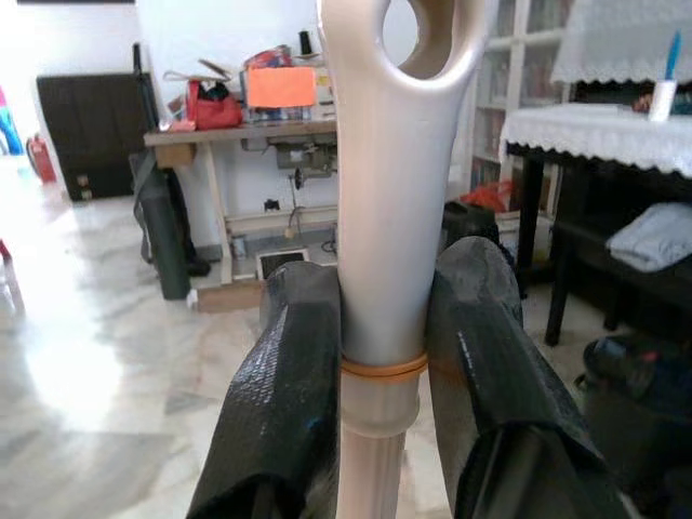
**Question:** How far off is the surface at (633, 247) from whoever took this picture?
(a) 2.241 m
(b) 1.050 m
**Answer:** (b) 1.050 m

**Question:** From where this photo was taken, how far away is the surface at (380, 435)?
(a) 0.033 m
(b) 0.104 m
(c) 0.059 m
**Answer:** (b) 0.104 m

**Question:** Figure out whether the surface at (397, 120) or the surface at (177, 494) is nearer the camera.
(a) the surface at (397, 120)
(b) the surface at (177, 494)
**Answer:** (a) the surface at (397, 120)

